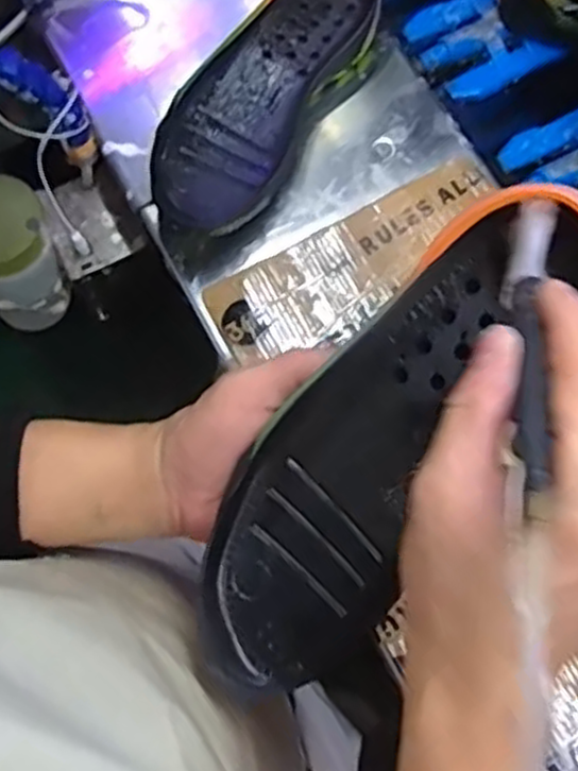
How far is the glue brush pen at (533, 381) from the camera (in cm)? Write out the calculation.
Opposite edges: (531, 200), (526, 489)
Real size across the view ≈ 10.1 cm
Size in the image = √((531 − 526)² + (489 − 200)²) = 289 px
Focal length ≈ 800 px
Depth = focal length × real size / size in the image = 800 × 10.1 / 289 = 28.0 cm
